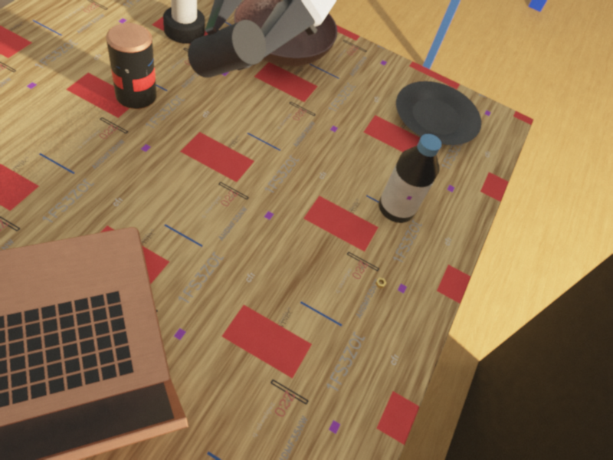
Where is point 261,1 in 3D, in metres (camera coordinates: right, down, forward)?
(-0.087, -0.442, 1.034)

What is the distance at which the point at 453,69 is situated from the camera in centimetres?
260.7

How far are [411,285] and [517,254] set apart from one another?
4.641 ft

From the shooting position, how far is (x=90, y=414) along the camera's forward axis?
530 mm

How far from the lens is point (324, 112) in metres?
0.950

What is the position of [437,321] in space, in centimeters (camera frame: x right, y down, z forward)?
(18.6, 12.9, 75.3)

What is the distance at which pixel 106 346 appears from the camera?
642 millimetres

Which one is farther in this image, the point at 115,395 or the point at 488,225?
the point at 488,225

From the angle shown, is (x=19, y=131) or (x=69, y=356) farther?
(x=19, y=131)

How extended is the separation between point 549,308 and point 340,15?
189.2cm

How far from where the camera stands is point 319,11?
51.6 centimetres

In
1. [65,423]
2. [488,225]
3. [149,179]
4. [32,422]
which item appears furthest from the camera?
[488,225]

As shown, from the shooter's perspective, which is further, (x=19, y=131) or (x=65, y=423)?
(x=19, y=131)

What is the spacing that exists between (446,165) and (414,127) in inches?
3.54

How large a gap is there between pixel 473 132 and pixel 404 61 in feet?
0.718

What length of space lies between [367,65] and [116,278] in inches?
25.06

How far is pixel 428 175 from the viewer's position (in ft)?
2.465

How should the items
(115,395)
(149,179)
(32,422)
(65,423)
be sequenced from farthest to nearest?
(149,179) > (115,395) > (32,422) > (65,423)

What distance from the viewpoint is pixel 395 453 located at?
2.109 feet

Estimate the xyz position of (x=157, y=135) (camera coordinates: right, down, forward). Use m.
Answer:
(-0.239, -0.152, 0.855)

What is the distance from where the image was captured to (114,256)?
71.1 cm

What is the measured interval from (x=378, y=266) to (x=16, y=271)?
48.7 centimetres

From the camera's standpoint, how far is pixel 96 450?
1.357ft
